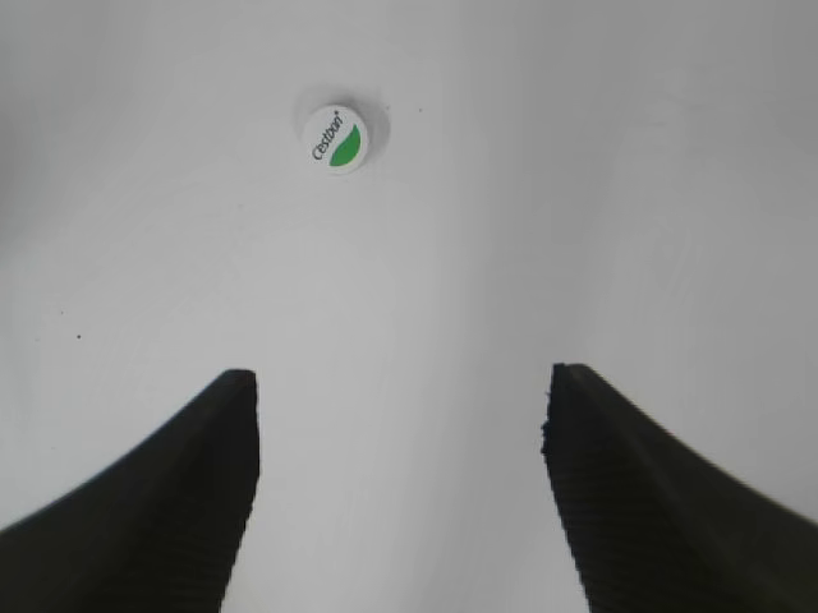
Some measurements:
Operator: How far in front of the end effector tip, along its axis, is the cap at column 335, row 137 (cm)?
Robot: 18.3 centimetres
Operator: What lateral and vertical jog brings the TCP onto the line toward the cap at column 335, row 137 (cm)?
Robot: left: 2.8 centimetres, up: 1.7 centimetres
